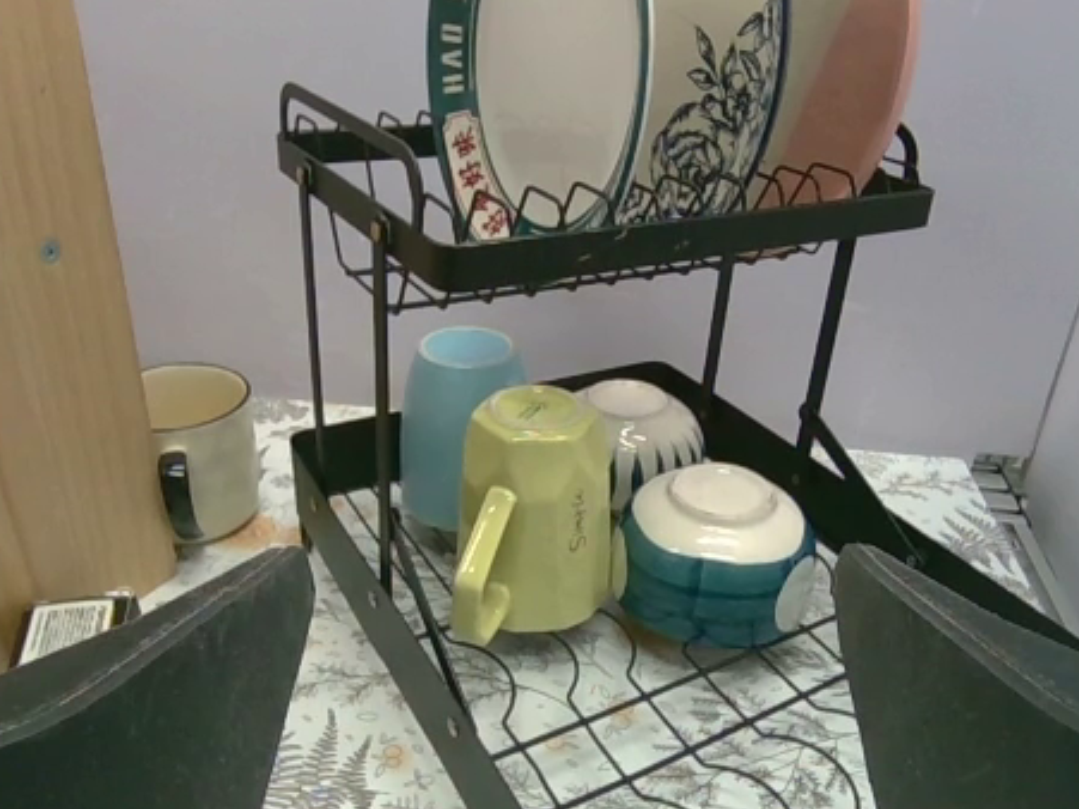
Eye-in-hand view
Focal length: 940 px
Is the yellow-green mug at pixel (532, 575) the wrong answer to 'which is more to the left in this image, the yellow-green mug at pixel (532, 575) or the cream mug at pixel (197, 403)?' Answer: yes
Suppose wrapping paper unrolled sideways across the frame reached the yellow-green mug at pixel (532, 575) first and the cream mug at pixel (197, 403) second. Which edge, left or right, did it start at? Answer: right
